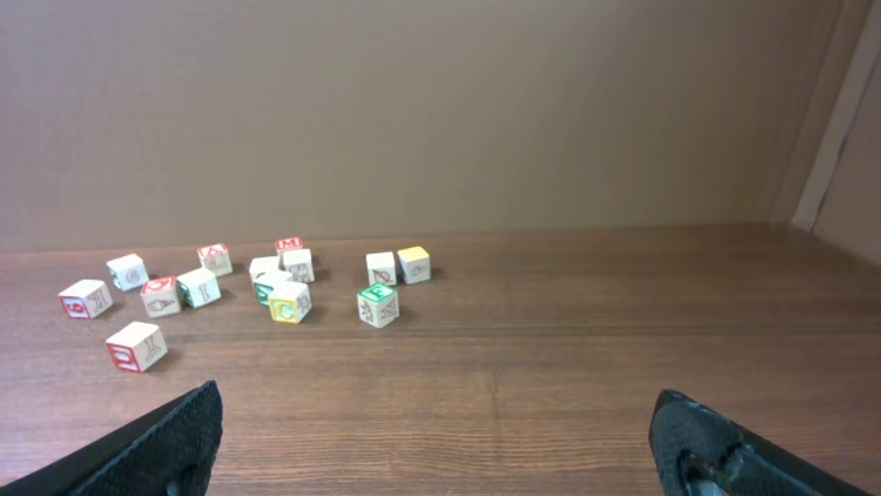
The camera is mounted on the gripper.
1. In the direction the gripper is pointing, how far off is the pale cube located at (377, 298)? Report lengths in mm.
Roughly 301mm.
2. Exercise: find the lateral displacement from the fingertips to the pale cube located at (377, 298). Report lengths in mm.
59mm left.
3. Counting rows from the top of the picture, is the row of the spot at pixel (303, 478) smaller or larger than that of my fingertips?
Larger.
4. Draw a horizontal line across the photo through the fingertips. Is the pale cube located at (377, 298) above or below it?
Above.
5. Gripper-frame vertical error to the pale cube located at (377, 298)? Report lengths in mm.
154mm down.
